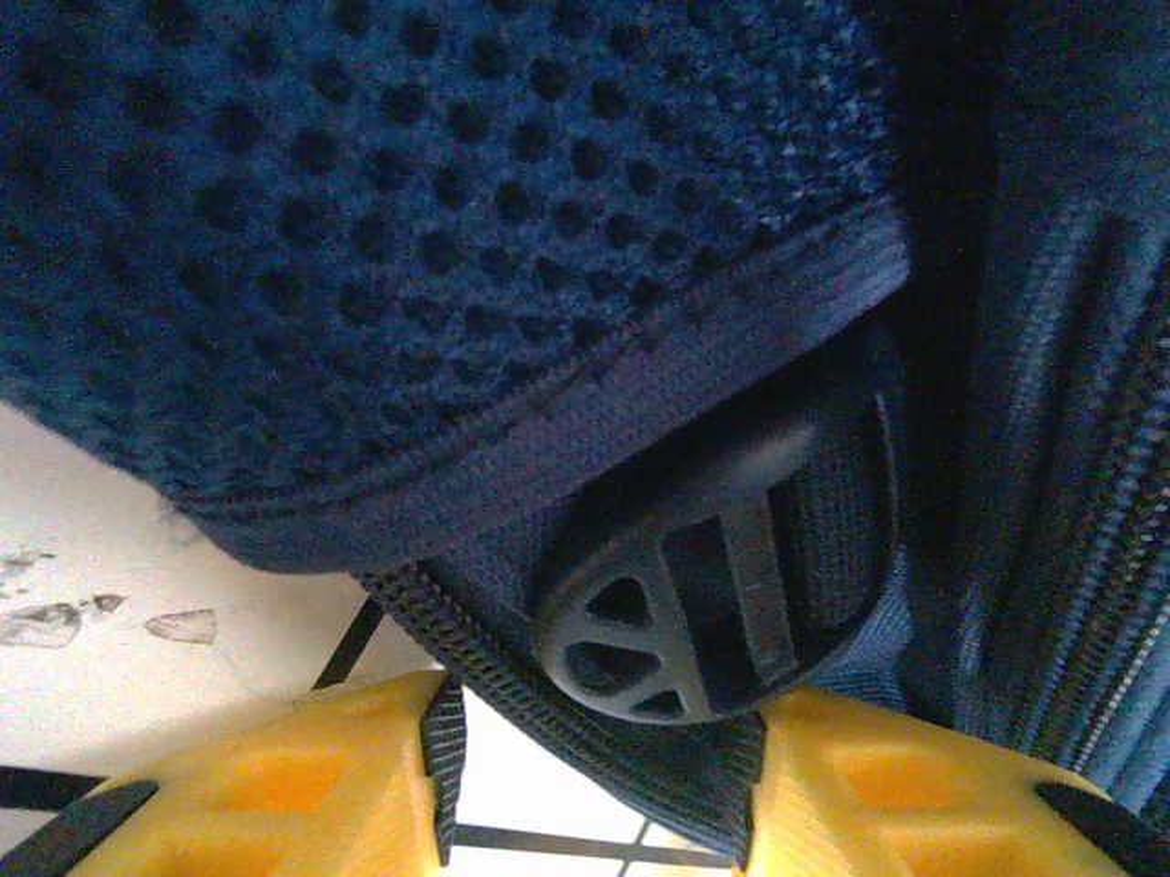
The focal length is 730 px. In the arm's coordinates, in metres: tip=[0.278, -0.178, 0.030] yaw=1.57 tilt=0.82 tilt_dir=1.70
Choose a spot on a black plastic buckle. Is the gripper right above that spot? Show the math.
Black plastic buckle: at (686, 594)
Going straight down, the gripper lands at: (592, 705)
Offset right in the picture: about -0.006 m, ignoring height (the point only appears right of the landing spot because of the viewpoint)
Offset up in the picture: about 0.028 m
Picture right, in the arm's axes = (cos(yaw), sin(yaw)) = (cos(1.57), sin(1.57)) = (0.001, 1.000)
Picture up, in the arm's axes = (-sin(yaw), cos(yaw)) = (-1.000, 0.001)
Move = offset right * picture right + offset up * picture up = -0.006 * (0.001, 1.000) + 0.028 * (-1.000, 0.001) = (-0.028, -0.006) m
New position = tip + move = (0.278, -0.178) + (-0.028, -0.006) = (0.250, -0.184) m
Length of the move = sqrt((-0.028)^2 + (-0.006)^2) = 0.029 m
Lined up (within 0.02 m)? 0.029 >= 0.02, so no
